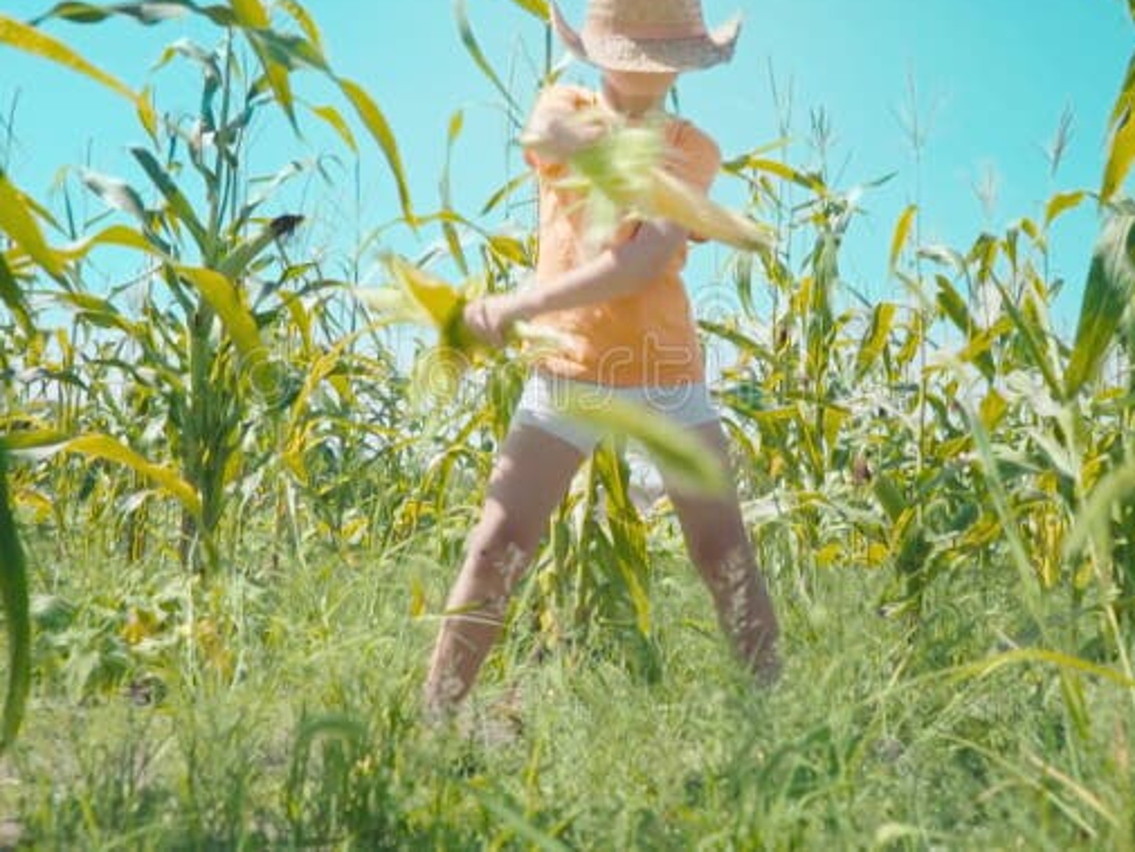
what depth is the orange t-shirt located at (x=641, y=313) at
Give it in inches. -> Roughly 79.0 inches.
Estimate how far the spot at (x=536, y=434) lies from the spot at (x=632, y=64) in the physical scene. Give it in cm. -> They're about 46.6 centimetres apart.
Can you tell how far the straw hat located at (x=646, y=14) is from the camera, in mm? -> Somewhere near 1970 millimetres.
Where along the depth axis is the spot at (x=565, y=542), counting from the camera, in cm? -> It's about 219.0 centimetres away.
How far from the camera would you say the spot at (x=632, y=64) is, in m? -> 1.934 metres.
